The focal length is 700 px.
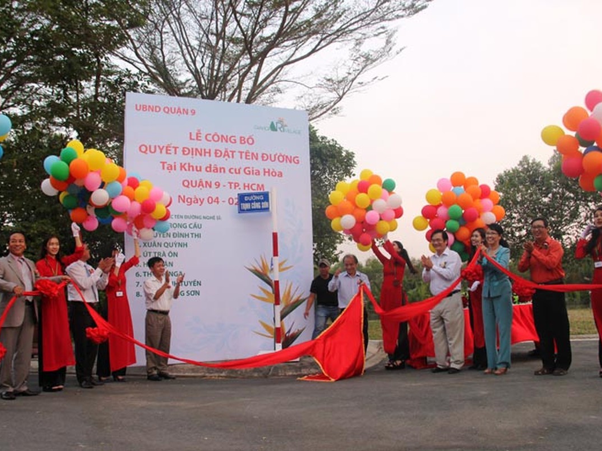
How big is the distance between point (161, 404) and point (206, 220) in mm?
3988

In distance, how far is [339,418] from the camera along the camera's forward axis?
5478 mm

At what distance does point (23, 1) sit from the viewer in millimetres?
13592

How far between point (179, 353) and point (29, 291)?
9.81 ft

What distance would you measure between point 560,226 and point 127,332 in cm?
2209

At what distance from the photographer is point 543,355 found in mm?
7627

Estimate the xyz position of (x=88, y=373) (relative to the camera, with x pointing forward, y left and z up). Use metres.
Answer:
(8.06, 2.47, -1.72)

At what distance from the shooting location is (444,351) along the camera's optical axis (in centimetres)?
867

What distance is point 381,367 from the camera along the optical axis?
32.6 feet

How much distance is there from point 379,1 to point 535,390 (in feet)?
49.5

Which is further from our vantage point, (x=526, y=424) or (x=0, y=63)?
(x=0, y=63)

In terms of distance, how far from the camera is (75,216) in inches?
343

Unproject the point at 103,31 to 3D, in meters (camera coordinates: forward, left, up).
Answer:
(14.64, 4.17, 4.09)

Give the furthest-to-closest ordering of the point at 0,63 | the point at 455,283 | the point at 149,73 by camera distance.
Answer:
1. the point at 149,73
2. the point at 0,63
3. the point at 455,283

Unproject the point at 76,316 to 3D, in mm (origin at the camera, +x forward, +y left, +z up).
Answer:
(8080, 2617, -1062)

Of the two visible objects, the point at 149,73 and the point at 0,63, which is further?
the point at 149,73

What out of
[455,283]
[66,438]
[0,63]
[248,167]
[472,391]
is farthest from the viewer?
[0,63]

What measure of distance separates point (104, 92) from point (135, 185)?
22.1 feet

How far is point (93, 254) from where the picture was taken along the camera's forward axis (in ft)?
51.2

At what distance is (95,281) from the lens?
8163 millimetres

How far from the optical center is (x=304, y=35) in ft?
63.2

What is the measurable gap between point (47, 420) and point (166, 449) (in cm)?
153

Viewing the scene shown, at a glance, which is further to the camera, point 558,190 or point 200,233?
point 558,190
